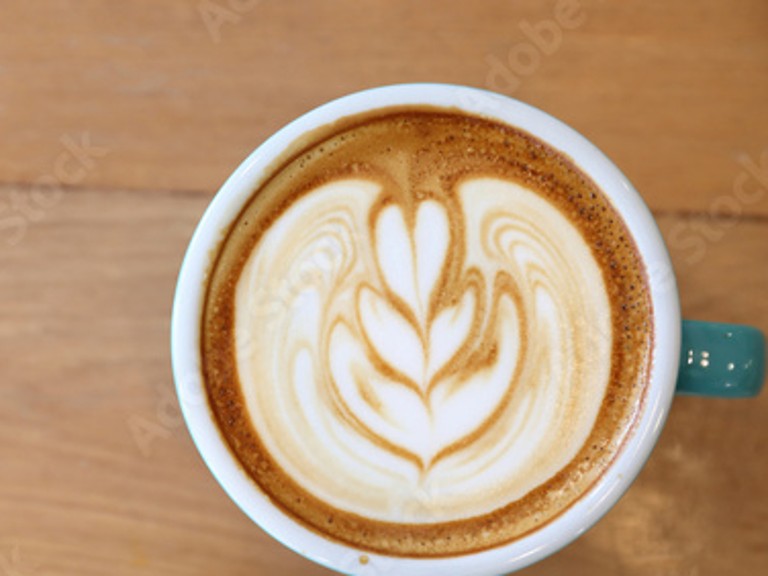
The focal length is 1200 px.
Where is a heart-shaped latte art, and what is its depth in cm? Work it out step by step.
Location: (423, 346)
Opposite edges: (235, 342), (607, 346)
Apparent span = √((607 − 235)² + (346 − 342)²) = 372 px
Physical span ≈ 7.7 cm
Distance from the camera = focal length × physical span ÷ apparent span = 1200 × 7.7 ÷ 372 = 24.8 cm
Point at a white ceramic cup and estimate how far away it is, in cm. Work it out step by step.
Location: (478, 558)
Opposite edges: (180, 403), (675, 284)
Apparent span = √((675 − 180)² + (403 − 284)²) = 509 px
Physical span ≈ 10.1 cm
Distance from the camera = focal length × physical span ÷ apparent span = 1200 × 10.1 ÷ 509 = 23.8 cm
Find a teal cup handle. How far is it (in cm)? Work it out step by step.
Location: (722, 360)
Opposite edges: (681, 358), (764, 364)
Apparent span = √((764 − 681)² + (364 − 358)²) = 83 px
Physical span ≈ 1.7 cm
Distance from the camera = focal length × physical span ÷ apparent span = 1200 × 1.7 ÷ 83 = 24.6 cm
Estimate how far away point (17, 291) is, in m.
0.286
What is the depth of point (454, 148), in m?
0.249
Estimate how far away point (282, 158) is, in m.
0.245
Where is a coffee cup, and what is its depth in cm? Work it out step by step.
Location: (434, 338)
Opposite edges: (172, 325), (764, 350)
Apparent span = √((764 − 172)² + (350 − 325)²) = 593 px
Physical span ≈ 12.2 cm
Distance from the camera = focal length × physical span ÷ apparent span = 1200 × 12.2 ÷ 593 = 24.7 cm
